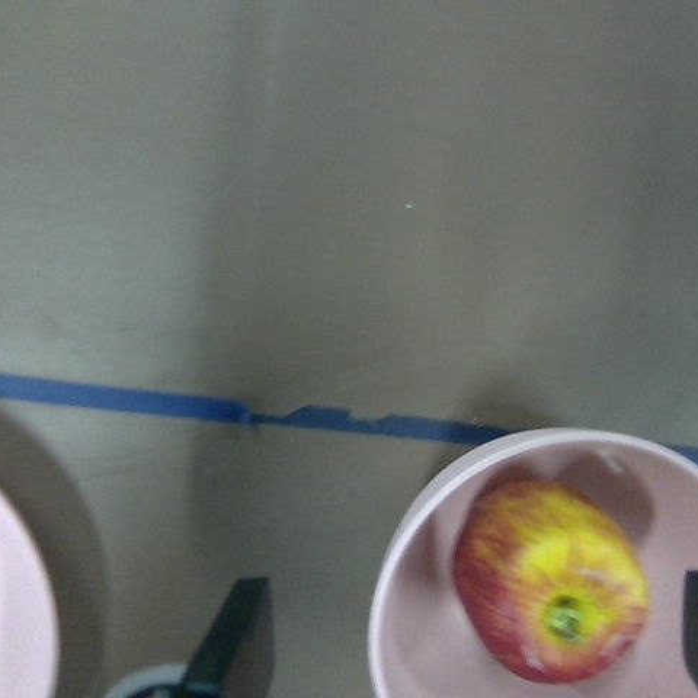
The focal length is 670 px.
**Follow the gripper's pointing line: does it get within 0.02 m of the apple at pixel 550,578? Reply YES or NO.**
NO.

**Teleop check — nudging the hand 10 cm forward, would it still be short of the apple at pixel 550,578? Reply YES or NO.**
NO.

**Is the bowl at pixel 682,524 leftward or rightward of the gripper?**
Right.

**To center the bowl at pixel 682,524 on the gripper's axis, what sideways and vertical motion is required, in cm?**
Right by 9.4 cm; down by 2.5 cm.

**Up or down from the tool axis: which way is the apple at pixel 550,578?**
Down.

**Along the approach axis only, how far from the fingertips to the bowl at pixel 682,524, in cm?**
About 11.1 cm.

